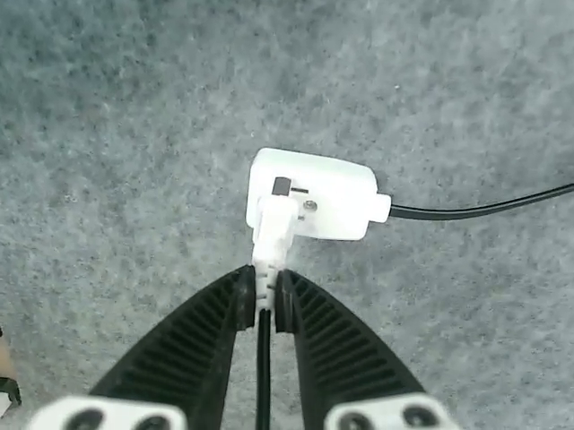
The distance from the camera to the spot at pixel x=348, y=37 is 15 cm.
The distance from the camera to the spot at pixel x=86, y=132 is 17 cm.
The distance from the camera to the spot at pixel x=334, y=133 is 16 cm.
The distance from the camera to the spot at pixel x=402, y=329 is 21 cm.
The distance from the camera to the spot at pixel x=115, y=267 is 20 cm.
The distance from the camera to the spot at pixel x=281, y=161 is 16 cm.
